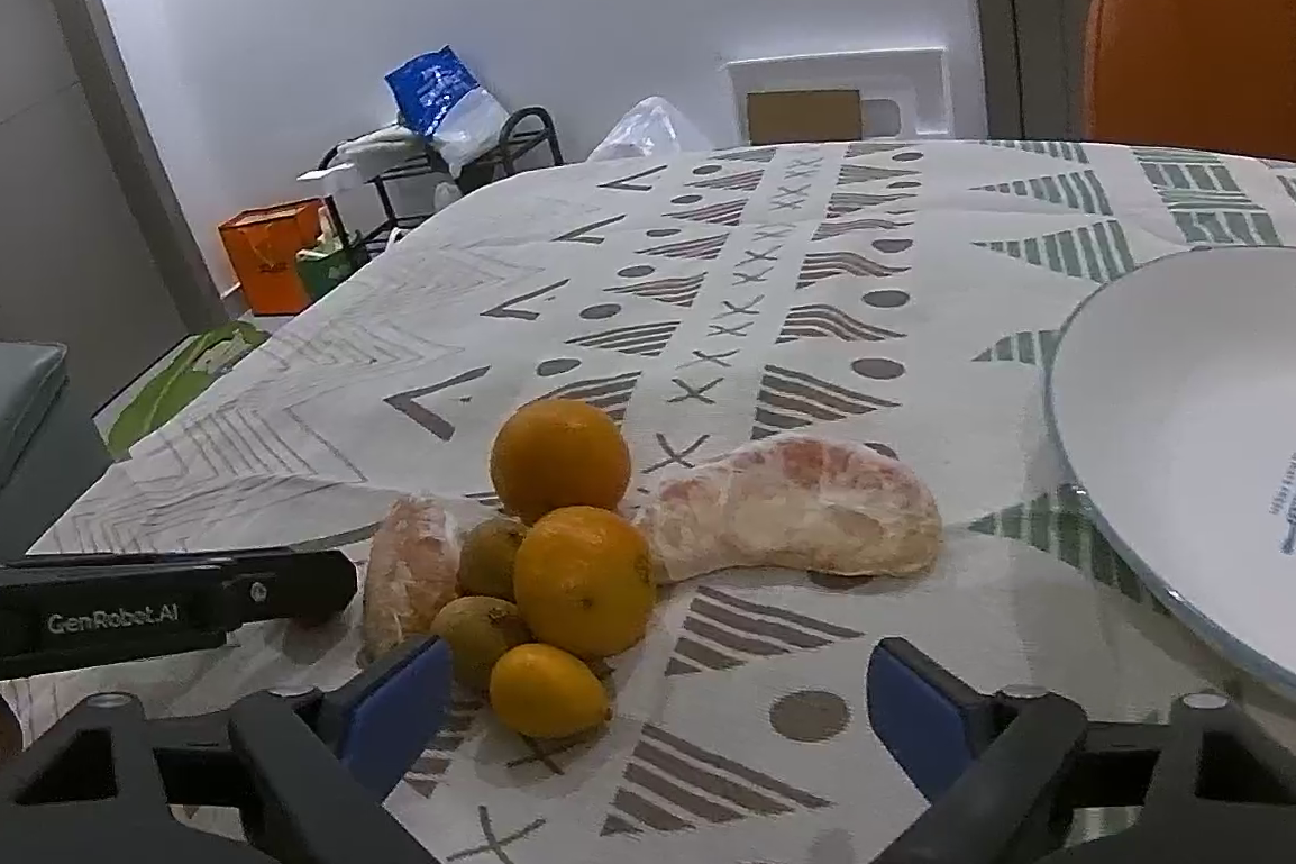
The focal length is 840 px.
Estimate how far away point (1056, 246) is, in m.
0.33
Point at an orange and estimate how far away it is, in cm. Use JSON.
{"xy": [560, 452], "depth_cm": 24.4}
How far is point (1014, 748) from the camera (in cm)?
7.7
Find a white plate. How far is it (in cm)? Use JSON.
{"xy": [1247, 407], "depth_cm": 22.2}
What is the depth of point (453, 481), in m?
0.29
